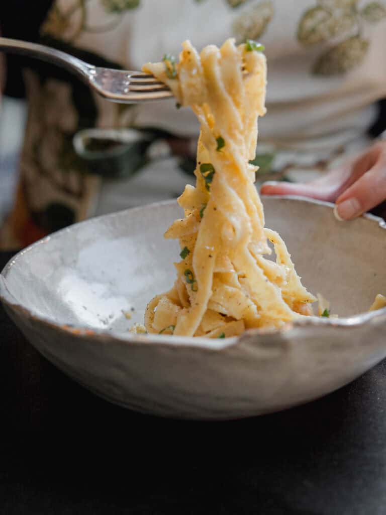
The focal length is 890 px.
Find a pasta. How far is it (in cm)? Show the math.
Location: (225, 206)
Opposite edges: (213, 45), (229, 336)
Size in pixels = √((229 - 213)² + (336 - 45)²) = 291 px
Real size ≈ 16.0 cm
Distance from the camera = focal length · real size / size in pixels = 890 · 16.0 / 291 = 48.9 cm
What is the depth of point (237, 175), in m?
0.493
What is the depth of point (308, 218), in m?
0.583
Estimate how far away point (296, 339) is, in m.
0.403
